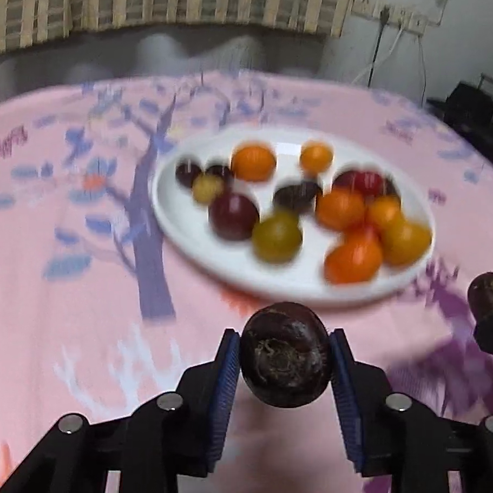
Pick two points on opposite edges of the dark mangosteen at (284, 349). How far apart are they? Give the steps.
Real span ≈ 3.8 cm
Opposite edges: (276, 303), (295, 407)
Span in pixels = sqrt((295 - 276)^2 + (407 - 303)^2) = 106 px
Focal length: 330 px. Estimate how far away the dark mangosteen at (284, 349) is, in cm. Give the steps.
Distance = focal length * real span / span in pixels = 330 * 3.8 / 106 = 11.8 cm
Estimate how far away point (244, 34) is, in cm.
86.1
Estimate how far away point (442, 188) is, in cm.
40.8
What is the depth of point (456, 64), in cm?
112.1
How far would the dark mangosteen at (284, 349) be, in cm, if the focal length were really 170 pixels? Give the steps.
Distance = focal length * real span / span in pixels = 170 * 3.8 / 106 = 6.1 cm
